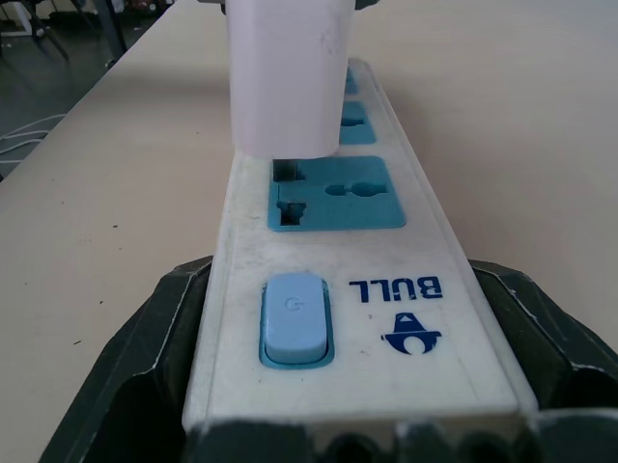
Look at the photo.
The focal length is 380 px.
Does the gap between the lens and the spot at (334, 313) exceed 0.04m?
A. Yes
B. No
A
